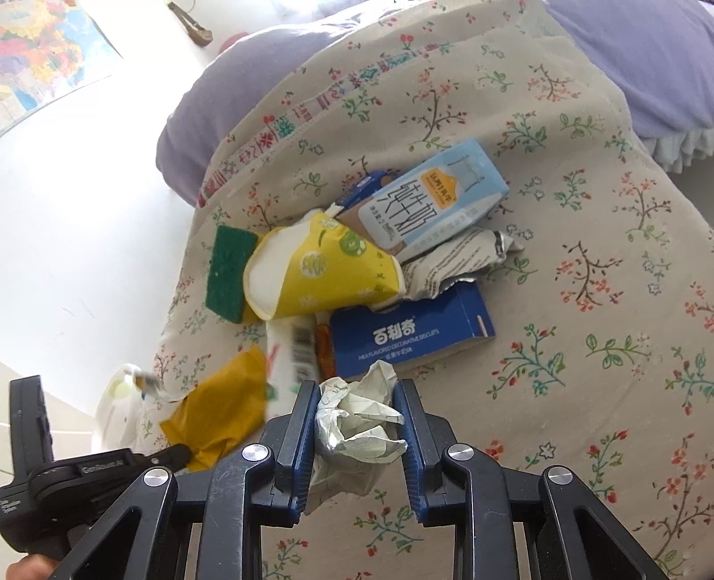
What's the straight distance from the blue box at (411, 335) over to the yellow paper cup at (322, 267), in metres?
About 0.069 m.
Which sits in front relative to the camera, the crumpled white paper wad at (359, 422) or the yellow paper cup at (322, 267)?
Looks like the crumpled white paper wad.
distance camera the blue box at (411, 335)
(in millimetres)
It's about 186 mm away.
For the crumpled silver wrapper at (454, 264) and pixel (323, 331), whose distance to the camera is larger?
It's pixel (323, 331).
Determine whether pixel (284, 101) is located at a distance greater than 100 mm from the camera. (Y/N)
Y
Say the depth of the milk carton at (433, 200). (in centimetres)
19.8 cm from the camera.
